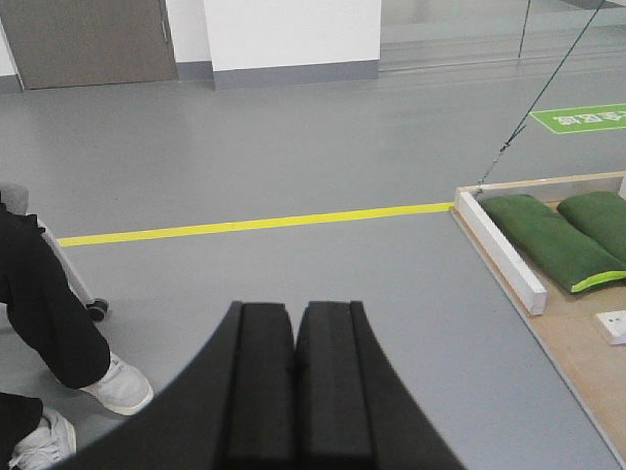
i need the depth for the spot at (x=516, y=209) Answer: around 1.60 m
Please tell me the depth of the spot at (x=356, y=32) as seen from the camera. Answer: around 2.81 m
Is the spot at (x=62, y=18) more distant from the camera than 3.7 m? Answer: no
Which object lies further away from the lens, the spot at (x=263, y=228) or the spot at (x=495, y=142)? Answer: the spot at (x=495, y=142)
